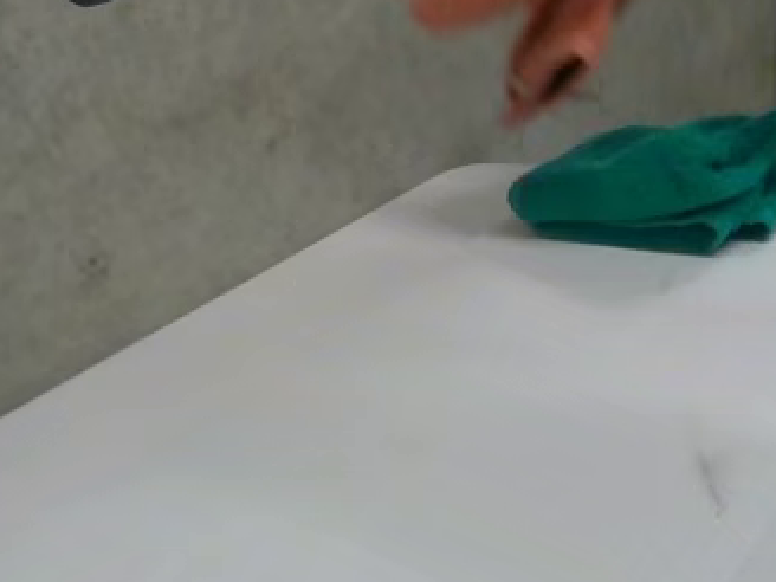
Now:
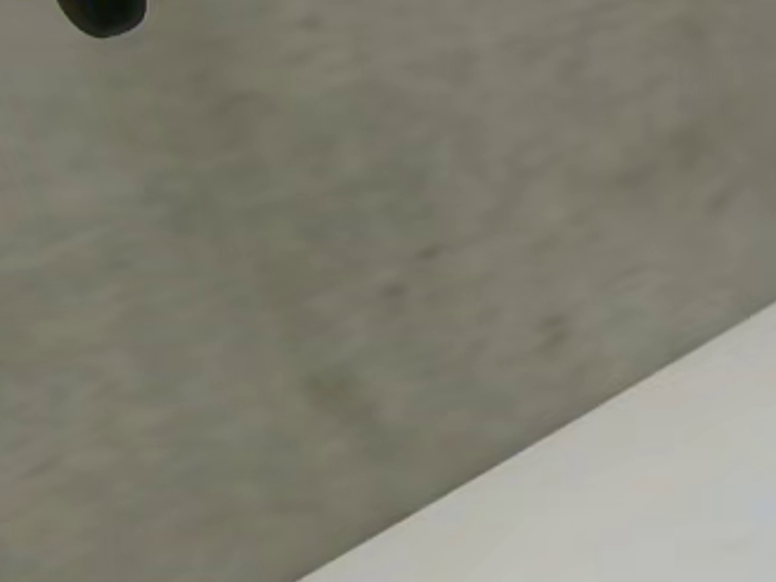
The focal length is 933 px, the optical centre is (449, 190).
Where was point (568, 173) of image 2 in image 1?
[119, 114]
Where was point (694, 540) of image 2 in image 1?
[183, 481]
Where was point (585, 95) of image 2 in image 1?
[141, 37]
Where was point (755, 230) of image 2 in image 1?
[307, 172]
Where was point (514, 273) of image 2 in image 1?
[53, 213]
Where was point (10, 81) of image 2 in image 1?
out of view
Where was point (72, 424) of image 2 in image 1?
out of view
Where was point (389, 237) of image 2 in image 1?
out of view
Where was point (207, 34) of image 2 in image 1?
out of view
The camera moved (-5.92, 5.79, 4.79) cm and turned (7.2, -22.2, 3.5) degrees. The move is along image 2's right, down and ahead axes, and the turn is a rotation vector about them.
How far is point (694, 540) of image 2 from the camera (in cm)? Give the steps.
In image 1: (183, 481)
Lens distortion: small
With the camera's turn undone = (183, 481) rotated by (-7.2, 22.2, -3.5) degrees = (570, 611)
Disparity in x = 570 - 694 = -124 px
Pixels from centre = 570 - 449 = 121 px
Depth = (focal length * move right - pixels from centre * move ahead) / disparity = (933 * (-5.92) - 121 * 4.79) / (-124) = (-5523.36 - 579.59) / (-124) = -6102.95 / (-124) = 49.2 cm
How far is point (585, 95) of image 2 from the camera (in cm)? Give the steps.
In image 1: (141, 37)
Lens distortion: small
With the camera's turn undone = (141, 37) rotated by (-7.2, 22.2, -3.5) degrees = (510, 169)
Disparity in x = 510 - 585 = -75 px
Pixels from centre = 510 - 449 = 61 px
Depth = (focal length * move right - pixels from centre * move ahead) / disparity = (933 * (-5.92) - 61 * 4.79) / (-75) = (-5523.36 - 292.19) / (-75) = -5815.55 / (-75) = 77.5 cm
